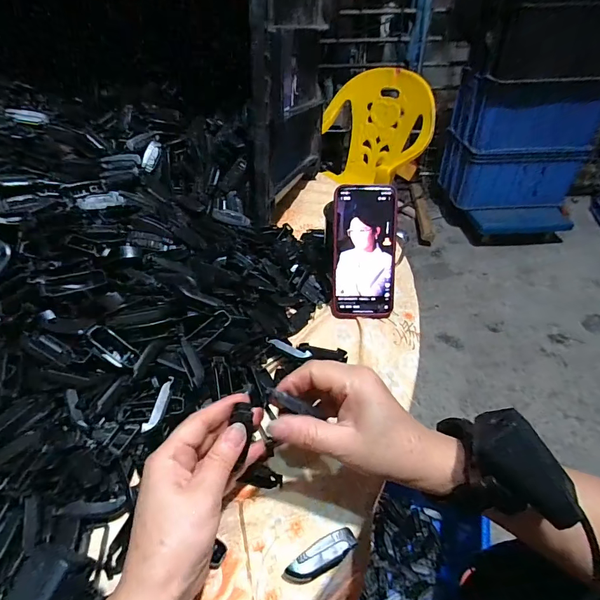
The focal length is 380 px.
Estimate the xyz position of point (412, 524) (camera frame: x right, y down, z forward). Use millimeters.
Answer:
(293, 585, 982)

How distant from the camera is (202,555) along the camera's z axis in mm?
218

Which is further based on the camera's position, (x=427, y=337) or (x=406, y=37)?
(x=406, y=37)

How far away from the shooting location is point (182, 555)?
21.0 cm

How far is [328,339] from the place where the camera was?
44.9cm

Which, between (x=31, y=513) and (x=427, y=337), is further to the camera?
(x=427, y=337)

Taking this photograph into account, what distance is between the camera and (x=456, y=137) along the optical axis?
6.903ft

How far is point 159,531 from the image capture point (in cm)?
21.3

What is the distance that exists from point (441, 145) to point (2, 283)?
2520mm

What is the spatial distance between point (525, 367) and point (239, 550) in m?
1.453

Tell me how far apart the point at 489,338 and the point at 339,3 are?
6.622 feet

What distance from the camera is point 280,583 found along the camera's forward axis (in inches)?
10.82

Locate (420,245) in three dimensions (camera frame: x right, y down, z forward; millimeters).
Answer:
(721, -325, 2251)

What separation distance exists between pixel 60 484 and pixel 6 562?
56mm

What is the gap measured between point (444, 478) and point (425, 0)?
101.34 inches

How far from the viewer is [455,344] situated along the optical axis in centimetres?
158.2

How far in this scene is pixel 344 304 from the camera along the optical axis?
47.5cm

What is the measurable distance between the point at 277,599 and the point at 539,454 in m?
0.205

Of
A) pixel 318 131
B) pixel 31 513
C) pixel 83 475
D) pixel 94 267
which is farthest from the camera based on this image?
pixel 318 131

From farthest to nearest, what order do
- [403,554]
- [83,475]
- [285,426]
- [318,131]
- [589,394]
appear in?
[589,394], [403,554], [318,131], [83,475], [285,426]

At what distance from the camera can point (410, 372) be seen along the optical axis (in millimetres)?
414

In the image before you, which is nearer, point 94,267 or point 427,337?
point 94,267

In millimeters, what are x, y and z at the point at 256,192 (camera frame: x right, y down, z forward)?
(-60, -149, 522)
